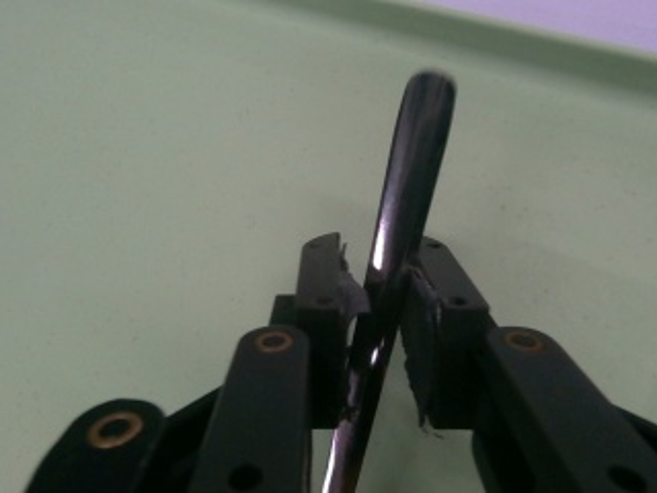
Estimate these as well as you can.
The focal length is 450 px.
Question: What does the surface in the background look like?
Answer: It is a plain, pale green surface with a few tiny specks.

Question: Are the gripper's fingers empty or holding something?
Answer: Holding a shiny dark rod-like object

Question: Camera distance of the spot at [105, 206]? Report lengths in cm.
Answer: About 15.9 cm.

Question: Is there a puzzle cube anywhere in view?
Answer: No, there is no puzzle cube in view.

